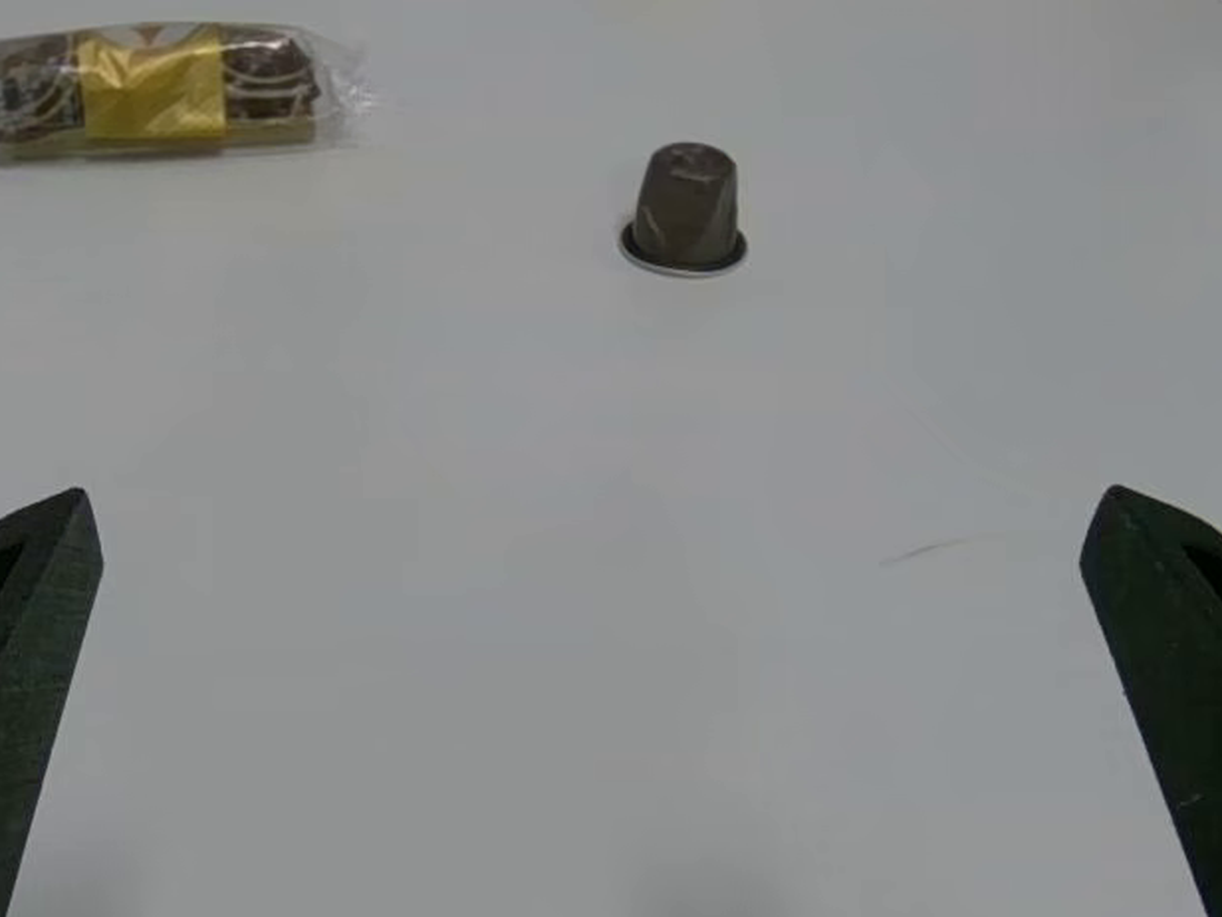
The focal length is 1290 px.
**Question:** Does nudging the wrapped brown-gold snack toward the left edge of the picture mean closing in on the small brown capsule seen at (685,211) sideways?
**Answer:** no

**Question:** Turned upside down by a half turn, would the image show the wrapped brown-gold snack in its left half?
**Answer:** no

